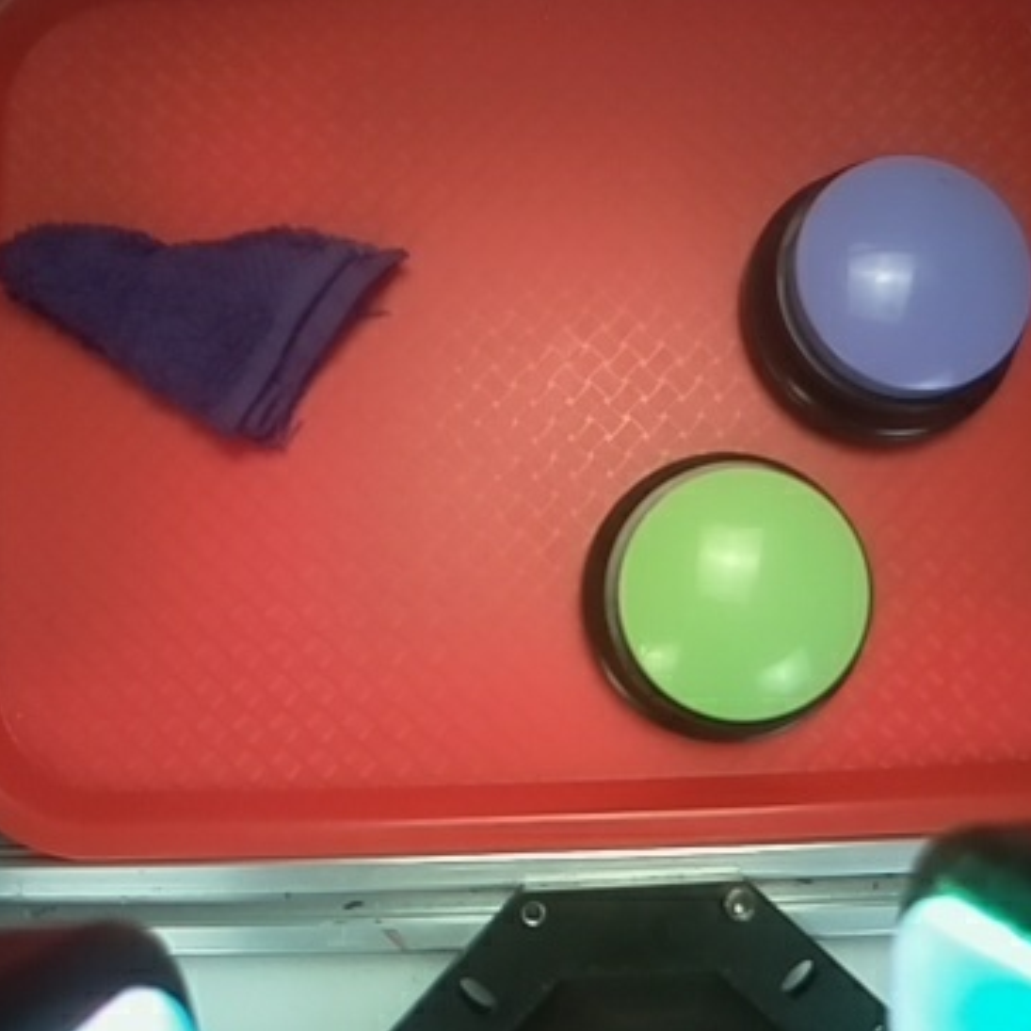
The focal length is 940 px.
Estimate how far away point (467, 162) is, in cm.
29.6
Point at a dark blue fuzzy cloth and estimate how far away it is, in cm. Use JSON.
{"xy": [193, 312], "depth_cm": 28.0}
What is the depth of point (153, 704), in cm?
28.5
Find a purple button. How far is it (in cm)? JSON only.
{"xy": [905, 281], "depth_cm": 26.1}
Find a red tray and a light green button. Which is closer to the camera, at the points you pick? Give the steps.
Red tray: pixel (266, 716), depth: about 28.6 cm
Light green button: pixel (732, 594), depth: about 25.8 cm
Comparison: 25.8 < 28.6
Closer: light green button
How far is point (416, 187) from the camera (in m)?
0.295
